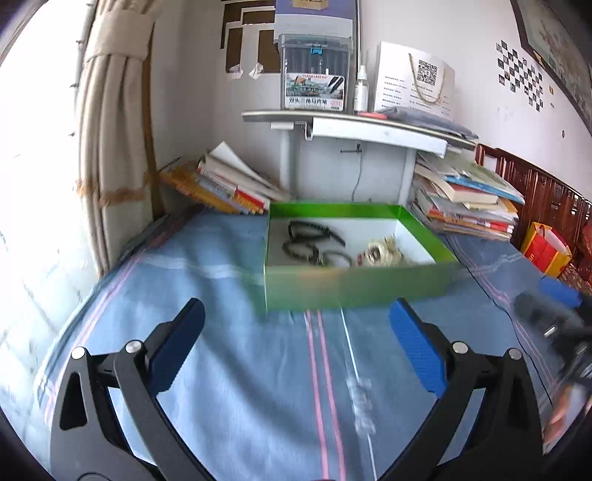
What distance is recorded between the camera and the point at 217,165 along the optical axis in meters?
0.45

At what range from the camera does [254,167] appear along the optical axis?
2.065ft

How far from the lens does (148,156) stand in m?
0.39

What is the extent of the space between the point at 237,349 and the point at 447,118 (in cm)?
68.4

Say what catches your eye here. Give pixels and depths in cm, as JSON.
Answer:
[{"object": "blue striped cloth", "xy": [221, 266], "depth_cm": 36.4}]

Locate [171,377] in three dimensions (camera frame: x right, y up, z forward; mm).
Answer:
(-48, -55, 65)

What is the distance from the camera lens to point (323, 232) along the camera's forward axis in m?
0.43

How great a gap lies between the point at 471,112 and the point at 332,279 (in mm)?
776

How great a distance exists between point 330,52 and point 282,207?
34.5 centimetres

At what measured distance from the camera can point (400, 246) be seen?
0.43 m

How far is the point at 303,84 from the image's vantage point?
1.298 ft

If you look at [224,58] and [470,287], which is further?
[224,58]

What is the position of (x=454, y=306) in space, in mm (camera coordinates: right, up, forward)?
(252, -115, 284)

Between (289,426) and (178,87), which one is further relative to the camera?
(178,87)

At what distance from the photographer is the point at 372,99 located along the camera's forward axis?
0.45 meters

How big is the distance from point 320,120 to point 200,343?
0.35 meters

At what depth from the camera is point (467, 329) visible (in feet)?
0.79

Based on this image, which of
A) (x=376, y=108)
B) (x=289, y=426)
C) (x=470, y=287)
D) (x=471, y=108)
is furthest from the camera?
(x=471, y=108)
